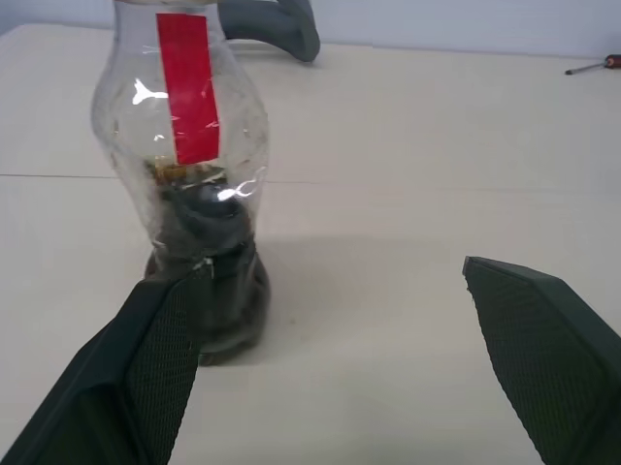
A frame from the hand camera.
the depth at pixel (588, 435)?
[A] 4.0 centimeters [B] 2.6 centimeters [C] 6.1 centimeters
[C]
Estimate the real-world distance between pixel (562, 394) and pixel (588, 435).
0.7 centimeters.
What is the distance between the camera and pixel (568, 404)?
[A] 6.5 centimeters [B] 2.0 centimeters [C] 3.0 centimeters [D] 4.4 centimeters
[A]
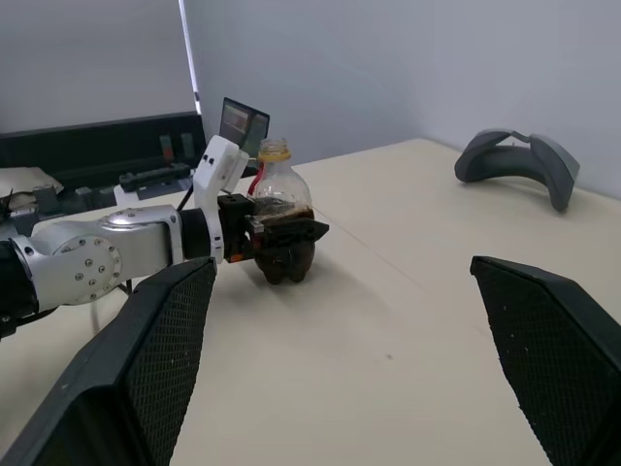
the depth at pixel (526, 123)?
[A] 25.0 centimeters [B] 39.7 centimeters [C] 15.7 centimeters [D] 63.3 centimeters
[D]
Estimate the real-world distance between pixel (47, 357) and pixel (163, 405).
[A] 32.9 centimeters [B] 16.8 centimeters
[A]
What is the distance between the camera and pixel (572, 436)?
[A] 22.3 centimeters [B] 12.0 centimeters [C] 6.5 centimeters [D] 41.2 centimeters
[C]
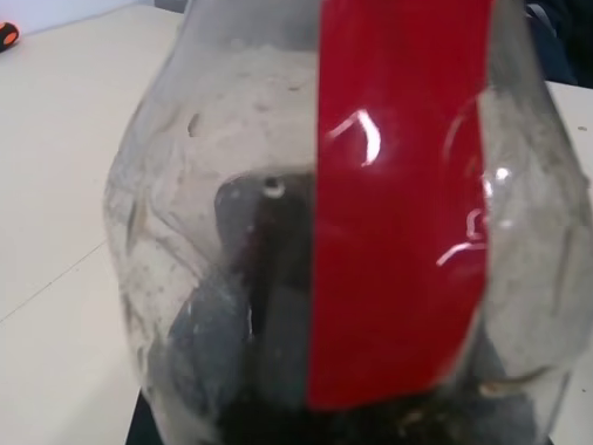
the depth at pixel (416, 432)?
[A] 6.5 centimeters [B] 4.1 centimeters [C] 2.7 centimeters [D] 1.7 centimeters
[A]
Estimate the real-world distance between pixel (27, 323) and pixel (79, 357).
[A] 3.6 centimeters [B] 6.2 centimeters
[A]
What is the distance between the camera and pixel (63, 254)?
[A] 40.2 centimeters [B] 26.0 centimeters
[B]
